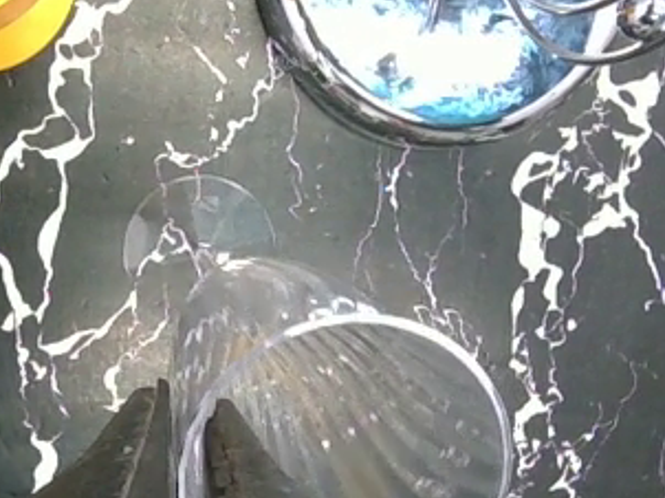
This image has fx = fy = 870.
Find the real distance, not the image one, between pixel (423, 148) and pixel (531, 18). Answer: 0.060 meters.
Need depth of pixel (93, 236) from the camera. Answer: 0.319 meters.
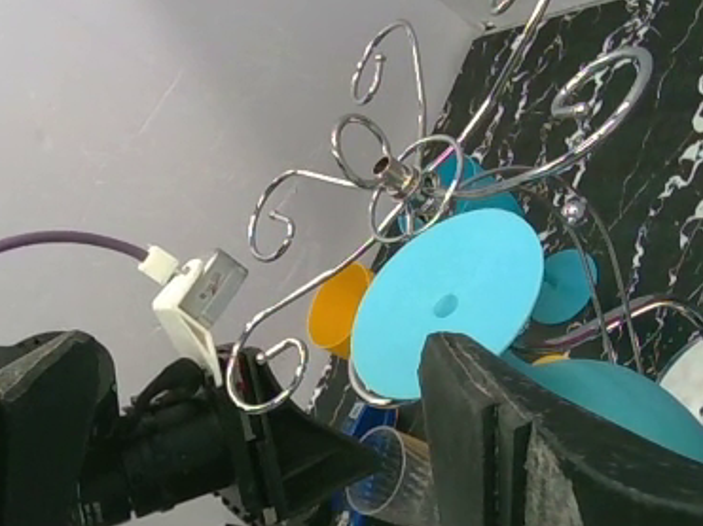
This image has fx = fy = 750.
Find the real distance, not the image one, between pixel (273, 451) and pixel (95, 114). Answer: 0.517 meters.
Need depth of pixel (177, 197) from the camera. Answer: 0.849 meters.
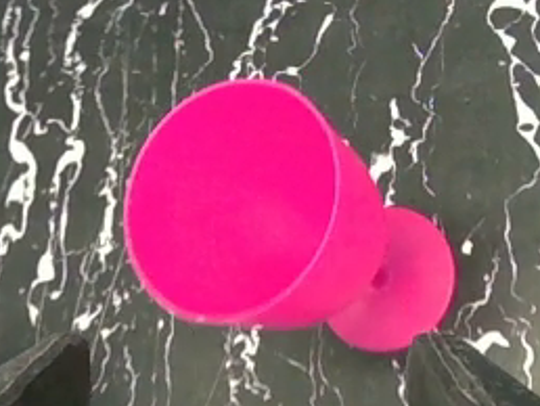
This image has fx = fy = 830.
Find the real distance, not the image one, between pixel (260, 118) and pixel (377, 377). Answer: 0.170 meters.
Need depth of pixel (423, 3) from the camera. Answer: 0.448 meters.
